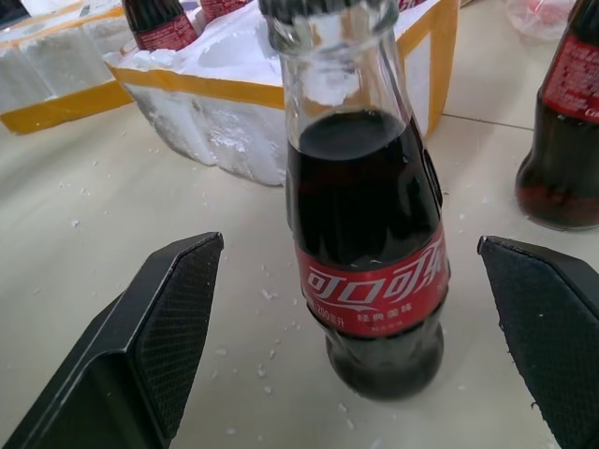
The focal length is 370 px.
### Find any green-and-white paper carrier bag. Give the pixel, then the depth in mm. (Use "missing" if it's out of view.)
missing

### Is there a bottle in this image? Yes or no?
yes

